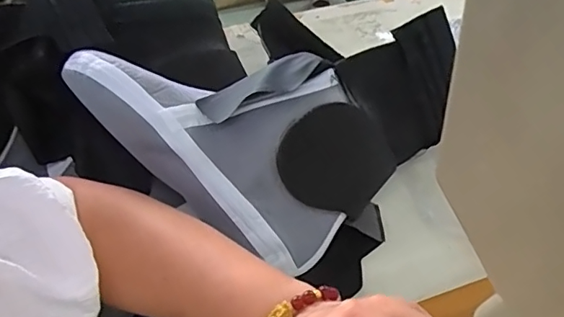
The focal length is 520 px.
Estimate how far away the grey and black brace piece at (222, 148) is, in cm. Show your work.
Endpoints: (71, 90), (344, 90)
True size ≈ 23.8 cm
Size in the image = 344 − 71 = 273 px
Depth = focal length × true size ÷ size in the image = 520 × 23.8 ÷ 273 = 45.3 cm
